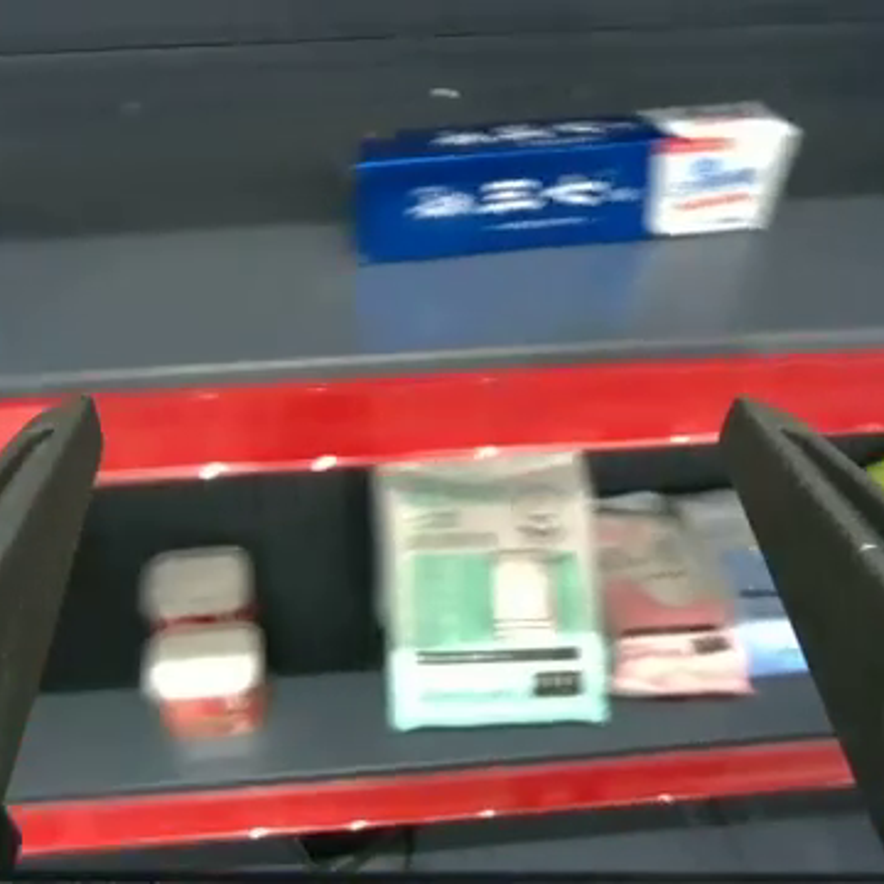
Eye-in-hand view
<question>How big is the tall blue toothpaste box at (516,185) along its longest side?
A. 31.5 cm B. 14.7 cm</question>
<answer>B.</answer>
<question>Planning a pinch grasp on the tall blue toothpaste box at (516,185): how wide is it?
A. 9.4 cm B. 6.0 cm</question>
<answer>B.</answer>
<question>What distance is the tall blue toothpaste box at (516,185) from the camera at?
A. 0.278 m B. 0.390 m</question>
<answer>B.</answer>
